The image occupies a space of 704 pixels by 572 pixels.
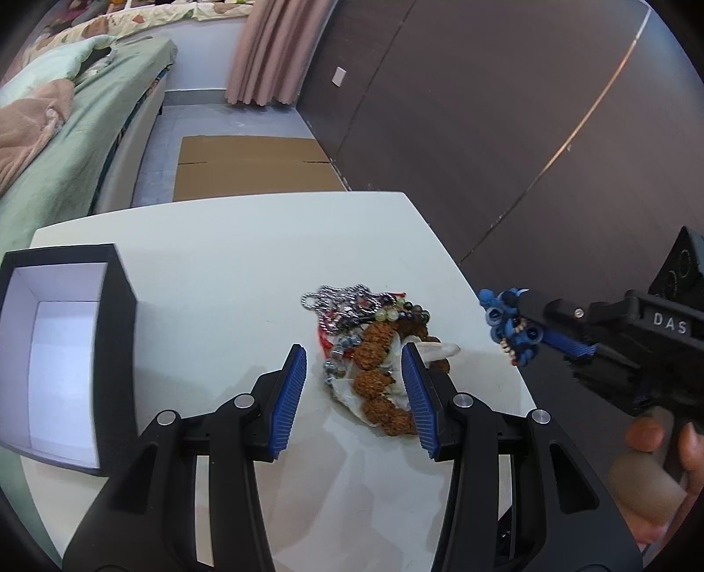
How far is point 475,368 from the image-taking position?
8.74 inches

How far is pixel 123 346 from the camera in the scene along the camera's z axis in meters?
0.109

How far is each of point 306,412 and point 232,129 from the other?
1388 mm

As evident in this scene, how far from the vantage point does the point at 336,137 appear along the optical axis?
1.116 m

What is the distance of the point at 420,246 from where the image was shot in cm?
28.9

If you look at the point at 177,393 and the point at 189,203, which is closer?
the point at 177,393

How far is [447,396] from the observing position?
0.269 ft

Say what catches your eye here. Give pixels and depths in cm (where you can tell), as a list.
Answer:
- white table (229,246): 20.2 cm
- dark panelled wall (462,110): 58.4 cm
- bed (74,131)

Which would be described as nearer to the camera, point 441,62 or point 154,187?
point 441,62

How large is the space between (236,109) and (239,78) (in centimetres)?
22.7

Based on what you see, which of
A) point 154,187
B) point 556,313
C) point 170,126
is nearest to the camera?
point 556,313

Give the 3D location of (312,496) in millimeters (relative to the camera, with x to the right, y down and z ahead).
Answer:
(-24, 128, 124)

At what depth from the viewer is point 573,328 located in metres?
0.104

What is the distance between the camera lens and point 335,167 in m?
1.154

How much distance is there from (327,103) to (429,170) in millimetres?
777

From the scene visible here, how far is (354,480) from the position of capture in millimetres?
138

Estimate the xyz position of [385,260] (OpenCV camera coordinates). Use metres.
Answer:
(0.032, -0.022, 0.258)

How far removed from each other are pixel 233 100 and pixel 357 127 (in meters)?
0.792
